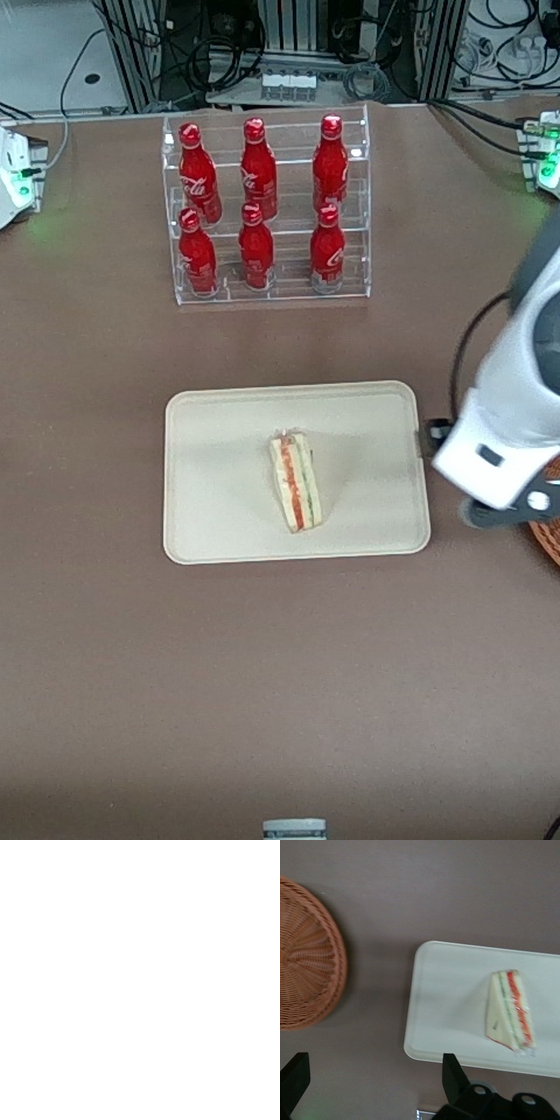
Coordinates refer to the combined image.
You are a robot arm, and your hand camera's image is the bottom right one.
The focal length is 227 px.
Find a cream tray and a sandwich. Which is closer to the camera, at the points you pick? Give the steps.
Cream tray: pixel (451, 992), depth ≈ 45.6 cm
Sandwich: pixel (510, 1012), depth ≈ 39.9 cm
Comparison: 39.9 < 45.6
Answer: sandwich
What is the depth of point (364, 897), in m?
0.412
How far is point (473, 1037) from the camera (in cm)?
48.5
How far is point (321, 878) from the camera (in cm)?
40.8
